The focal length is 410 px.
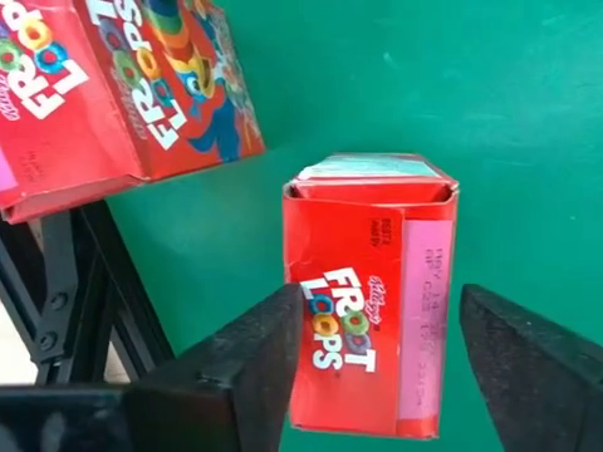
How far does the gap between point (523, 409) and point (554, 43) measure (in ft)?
0.607

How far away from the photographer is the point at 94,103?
0.103 m

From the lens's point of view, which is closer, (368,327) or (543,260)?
(368,327)

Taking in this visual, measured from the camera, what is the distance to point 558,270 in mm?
212

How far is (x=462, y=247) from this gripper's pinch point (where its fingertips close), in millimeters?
129

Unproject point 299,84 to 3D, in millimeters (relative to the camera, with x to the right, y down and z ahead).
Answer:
(0, -72, 208)

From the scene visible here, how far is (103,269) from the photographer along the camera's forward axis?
0.741ft

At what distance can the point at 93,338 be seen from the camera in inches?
7.94

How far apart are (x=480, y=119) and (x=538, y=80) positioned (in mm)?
33

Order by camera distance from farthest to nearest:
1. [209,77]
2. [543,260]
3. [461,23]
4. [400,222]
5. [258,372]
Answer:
[543,260] → [461,23] → [209,77] → [400,222] → [258,372]

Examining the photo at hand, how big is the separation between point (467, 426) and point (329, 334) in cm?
20.0

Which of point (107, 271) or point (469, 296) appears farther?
point (107, 271)

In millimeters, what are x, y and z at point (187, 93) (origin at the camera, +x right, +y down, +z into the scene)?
(-38, -45, 144)

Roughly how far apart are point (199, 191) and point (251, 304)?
0.073 meters

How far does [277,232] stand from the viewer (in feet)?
0.761

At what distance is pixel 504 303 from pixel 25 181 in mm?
119

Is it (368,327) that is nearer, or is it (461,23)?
(368,327)

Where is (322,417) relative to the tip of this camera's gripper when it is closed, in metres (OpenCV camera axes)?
(-0.016, 0.032, 0.001)

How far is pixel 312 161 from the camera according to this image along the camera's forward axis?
218 millimetres

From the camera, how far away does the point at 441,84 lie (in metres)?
0.197

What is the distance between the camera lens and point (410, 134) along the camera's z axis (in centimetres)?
20.6

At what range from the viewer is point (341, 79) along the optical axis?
205 mm

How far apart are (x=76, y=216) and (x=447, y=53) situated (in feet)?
0.673

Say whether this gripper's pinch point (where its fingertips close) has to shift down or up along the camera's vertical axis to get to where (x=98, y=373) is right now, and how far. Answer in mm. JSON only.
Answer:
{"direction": "down", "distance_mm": 48}

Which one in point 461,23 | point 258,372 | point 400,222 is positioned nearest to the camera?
point 258,372

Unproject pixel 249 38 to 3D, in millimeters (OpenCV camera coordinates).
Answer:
(-25, -93, 206)

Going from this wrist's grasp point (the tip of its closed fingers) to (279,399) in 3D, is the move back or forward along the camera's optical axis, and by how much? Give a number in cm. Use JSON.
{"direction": "back", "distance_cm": 2.4}
